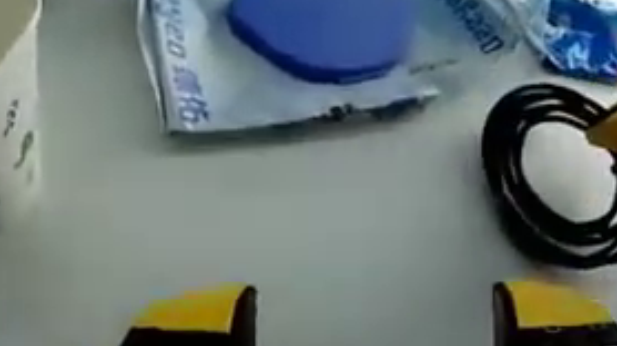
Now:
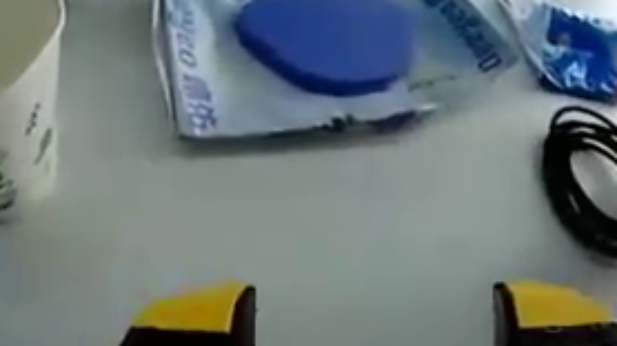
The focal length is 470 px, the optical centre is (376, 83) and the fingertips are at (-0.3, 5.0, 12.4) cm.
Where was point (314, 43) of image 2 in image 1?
[308, 30]
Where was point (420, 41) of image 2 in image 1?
[418, 24]
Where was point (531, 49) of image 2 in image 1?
[531, 31]
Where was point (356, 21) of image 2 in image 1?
[351, 6]
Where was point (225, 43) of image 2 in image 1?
[216, 33]
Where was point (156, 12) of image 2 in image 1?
[142, 2]
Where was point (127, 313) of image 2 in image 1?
[126, 315]
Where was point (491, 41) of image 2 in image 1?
[491, 23]
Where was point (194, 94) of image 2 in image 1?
[185, 87]
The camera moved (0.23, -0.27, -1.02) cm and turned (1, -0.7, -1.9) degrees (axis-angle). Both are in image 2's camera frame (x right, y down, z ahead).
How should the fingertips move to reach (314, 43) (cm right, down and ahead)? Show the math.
In image 1: (308, 30)
Lens distortion: small
Without the rotation = (308, 30) rotated by (-1, 0.7, 1.9) degrees = (316, 36)
Shift in y = 36 - 43 = -7 px, too small to triangulate
Estimated depth ≈ 24.6 cm
Right of the camera = (x - centre x) × depth / focal length = (314 - 376) × 24.6 / 470 = -3.2 cm
Down from the camera = (y - centre y) × depth / focal length = (43 - 83) × 24.6 / 470 = -2.1 cm
Offset = (right, down, depth) - fingertips = (-3.2, -2.1, 24.6) - (-0.3, 5.0, 12.4) = (-2.9, -7.1, 12.2) cm
Would the fingertips close on that exact spot? no
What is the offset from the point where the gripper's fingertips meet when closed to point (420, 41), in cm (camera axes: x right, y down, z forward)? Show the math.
In image 1: (418, 24)
Lens distortion: small
Without the rotation = (418, 24) rotated by (-1, 0.7, 1.9) degrees = (426, 34)
Shift in y = 34 - 41 = -7 px, too small to triangulate
Estimated depth ≈ 28.8 cm
Right of the camera = (x - centre x) × depth / focal length = (420 - 376) × 28.8 / 470 = 2.7 cm
Down from the camera = (y - centre y) × depth / focal length = (41 - 83) × 28.8 / 470 = -2.6 cm
Offset = (right, down, depth) - fingertips = (2.7, -2.6, 28.8) - (-0.3, 5.0, 12.4) = (3.0, -7.6, 16.4) cm
Would the fingertips close on that exact spot? no
